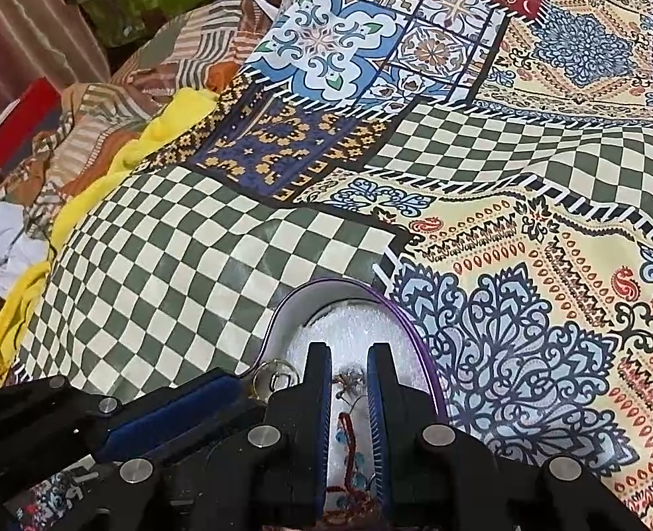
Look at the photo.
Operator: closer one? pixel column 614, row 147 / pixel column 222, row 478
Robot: pixel column 222, row 478
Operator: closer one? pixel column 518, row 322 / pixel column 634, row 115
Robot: pixel column 518, row 322
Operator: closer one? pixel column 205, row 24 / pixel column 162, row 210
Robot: pixel column 162, row 210
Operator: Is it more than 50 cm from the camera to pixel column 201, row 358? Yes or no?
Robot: no
